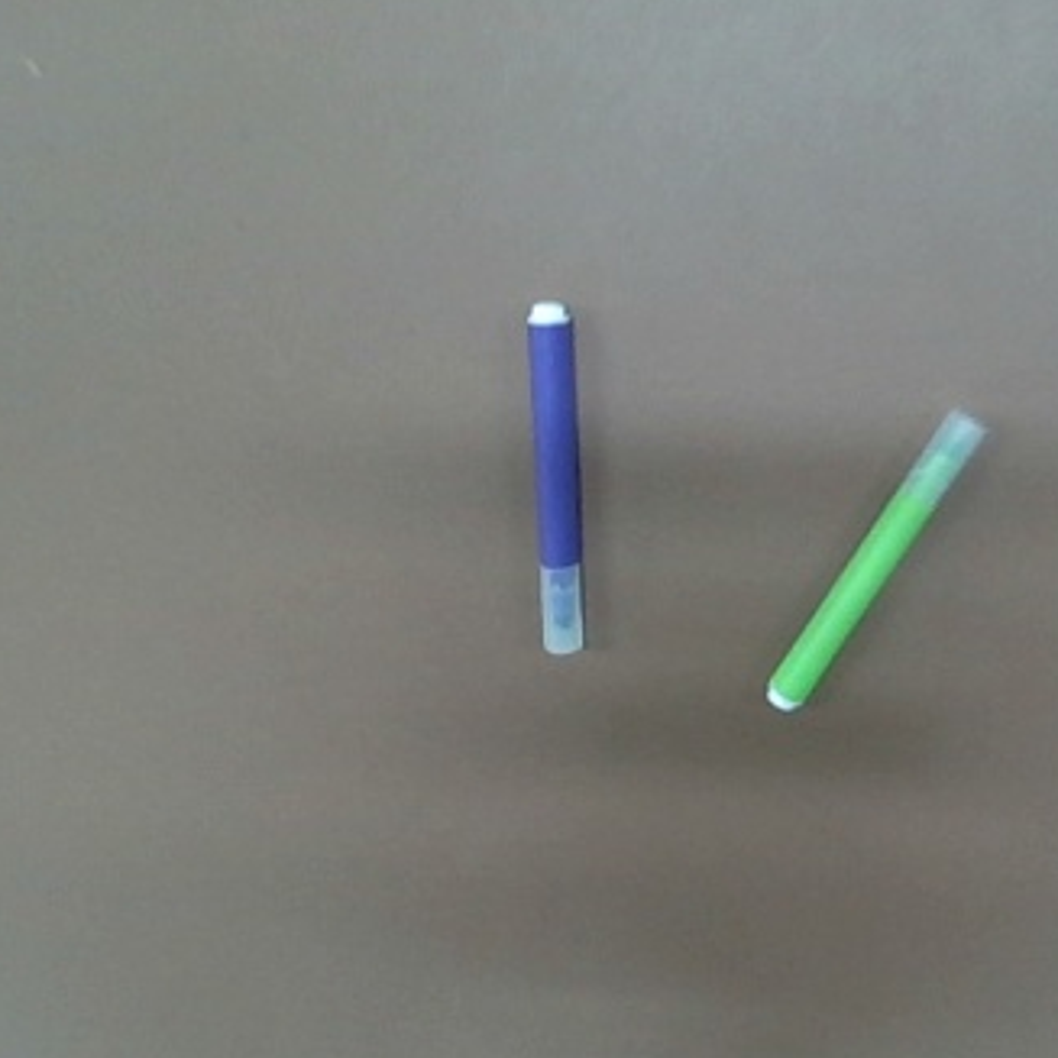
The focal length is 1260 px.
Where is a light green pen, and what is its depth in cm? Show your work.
Location: (959, 438)
Edges: (775, 707), (971, 418)
Apparent size = √((971 - 775)² + (707 - 418)²) = 349 px
Physical size ≈ 13.1 cm
Distance = focal length · physical size / apparent size = 1260 · 13.1 / 349 = 47.3 cm
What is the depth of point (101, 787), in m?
0.541
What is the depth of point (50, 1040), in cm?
59.3
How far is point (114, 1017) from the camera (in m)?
0.585
